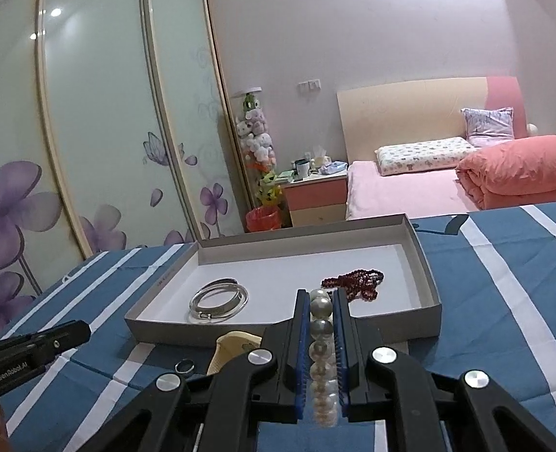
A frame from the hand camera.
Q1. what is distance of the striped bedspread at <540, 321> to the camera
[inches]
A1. 6.9

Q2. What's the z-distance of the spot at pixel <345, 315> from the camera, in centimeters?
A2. 9.8

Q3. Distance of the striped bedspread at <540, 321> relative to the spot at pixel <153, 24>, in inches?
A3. 79.9

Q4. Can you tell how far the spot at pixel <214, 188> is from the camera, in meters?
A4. 2.066

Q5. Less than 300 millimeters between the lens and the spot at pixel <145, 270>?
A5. No

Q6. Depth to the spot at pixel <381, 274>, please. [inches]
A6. 12.5

